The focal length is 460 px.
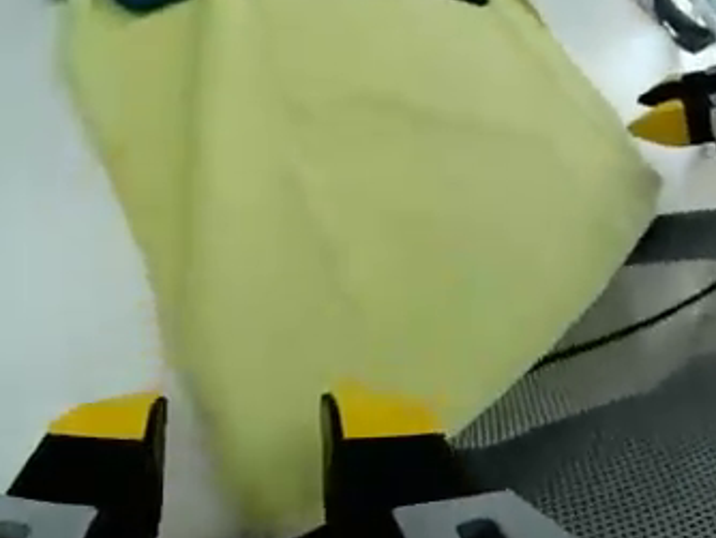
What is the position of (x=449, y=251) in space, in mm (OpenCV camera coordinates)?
(39, -6, 190)

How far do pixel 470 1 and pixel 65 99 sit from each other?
0.276 m

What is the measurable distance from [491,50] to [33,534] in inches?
12.38

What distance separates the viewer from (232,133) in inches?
6.27

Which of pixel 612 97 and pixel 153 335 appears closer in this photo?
pixel 153 335

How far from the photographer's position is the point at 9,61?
0.417 feet

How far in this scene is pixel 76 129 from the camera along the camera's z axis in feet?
0.440

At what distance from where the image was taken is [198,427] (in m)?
0.128

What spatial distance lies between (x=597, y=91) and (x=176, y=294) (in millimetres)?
355

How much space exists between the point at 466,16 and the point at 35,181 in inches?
10.83

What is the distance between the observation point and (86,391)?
0.377 feet

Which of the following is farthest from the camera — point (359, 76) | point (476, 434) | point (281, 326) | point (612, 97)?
point (612, 97)

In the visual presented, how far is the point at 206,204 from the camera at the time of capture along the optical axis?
5.72 inches

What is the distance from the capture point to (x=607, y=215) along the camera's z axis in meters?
0.262

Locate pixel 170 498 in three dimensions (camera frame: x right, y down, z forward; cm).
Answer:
(-5.2, 7.3, 11.9)

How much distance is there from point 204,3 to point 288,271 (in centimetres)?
13.1

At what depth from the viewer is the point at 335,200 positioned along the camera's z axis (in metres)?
0.171

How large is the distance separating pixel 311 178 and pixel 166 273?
0.217 feet

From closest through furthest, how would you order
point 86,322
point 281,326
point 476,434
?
point 86,322 → point 281,326 → point 476,434

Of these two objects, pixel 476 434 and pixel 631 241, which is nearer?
pixel 476 434

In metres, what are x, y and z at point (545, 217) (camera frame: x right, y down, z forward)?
(0.101, -0.023, 0.228)

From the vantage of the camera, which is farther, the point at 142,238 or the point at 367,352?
the point at 367,352

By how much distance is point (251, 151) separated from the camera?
161 mm
